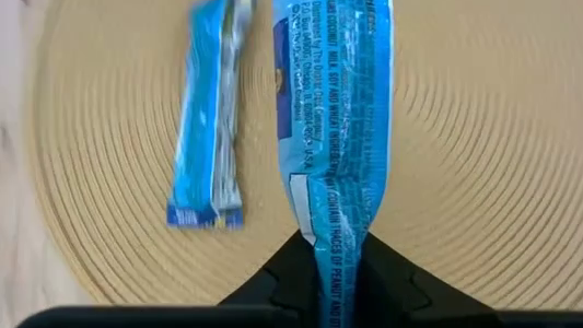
Q: Relative to the camera, is the surface at 24,10 nearer than the blue-white granola bar at 333,121? (Y/N)
A: N
Q: Relative to the camera, is the surface at 569,288 nearer than the surface at 298,182? (Y/N)
A: N
Q: From where this photo was taken, how far away is the surface at 281,199 (m)?
A: 0.202 meters
Q: Could you check if the surface at 115,48 is closer to the camera than 0.1 meters? (Y/N)
A: N
Q: What's the camera's distance to the surface at 256,168 (m)?
A: 0.204 meters
Q: The surface at 523,78 is how far from the camera (m)?
A: 0.228 meters
